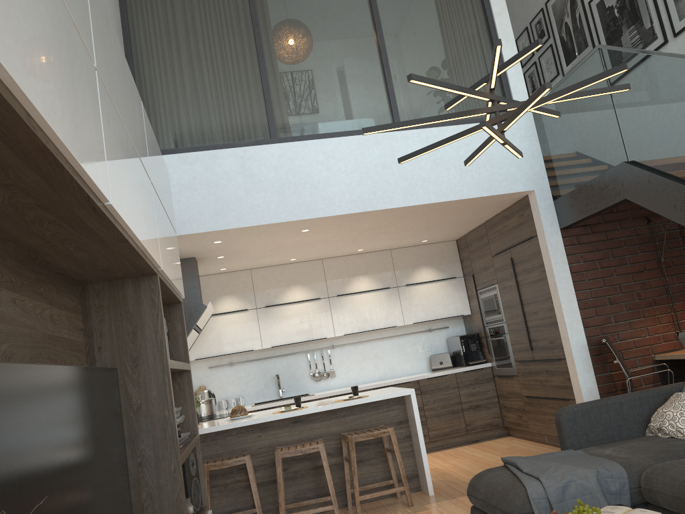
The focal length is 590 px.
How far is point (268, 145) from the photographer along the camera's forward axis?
202 inches

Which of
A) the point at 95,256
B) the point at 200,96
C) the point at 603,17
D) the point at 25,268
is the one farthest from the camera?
the point at 603,17

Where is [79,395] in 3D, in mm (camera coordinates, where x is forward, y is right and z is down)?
(1725, -766, 402)

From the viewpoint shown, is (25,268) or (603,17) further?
(603,17)

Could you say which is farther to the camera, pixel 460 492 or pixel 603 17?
pixel 603 17

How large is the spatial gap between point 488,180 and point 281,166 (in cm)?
188

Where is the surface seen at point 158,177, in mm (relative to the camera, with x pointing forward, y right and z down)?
(2948, -912, -397)

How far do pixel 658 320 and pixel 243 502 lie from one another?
157 inches

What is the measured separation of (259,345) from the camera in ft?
22.4

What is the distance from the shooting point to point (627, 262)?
5465 millimetres

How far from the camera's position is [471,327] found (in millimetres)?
7370

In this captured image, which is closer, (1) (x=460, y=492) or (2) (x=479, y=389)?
(1) (x=460, y=492)

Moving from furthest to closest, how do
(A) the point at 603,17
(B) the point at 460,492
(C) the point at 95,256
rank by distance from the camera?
(A) the point at 603,17 > (B) the point at 460,492 > (C) the point at 95,256

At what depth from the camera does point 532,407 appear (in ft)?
20.0

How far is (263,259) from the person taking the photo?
6.53 m

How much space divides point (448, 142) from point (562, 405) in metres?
3.68

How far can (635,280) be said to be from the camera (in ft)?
17.9

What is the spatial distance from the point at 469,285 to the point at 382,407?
8.77 feet

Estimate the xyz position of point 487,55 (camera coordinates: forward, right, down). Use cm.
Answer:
(570, 140, -193)

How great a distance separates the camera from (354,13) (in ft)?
18.2

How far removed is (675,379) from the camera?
5.29 m

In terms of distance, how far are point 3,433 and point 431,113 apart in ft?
16.0

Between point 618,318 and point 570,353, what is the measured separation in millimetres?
564
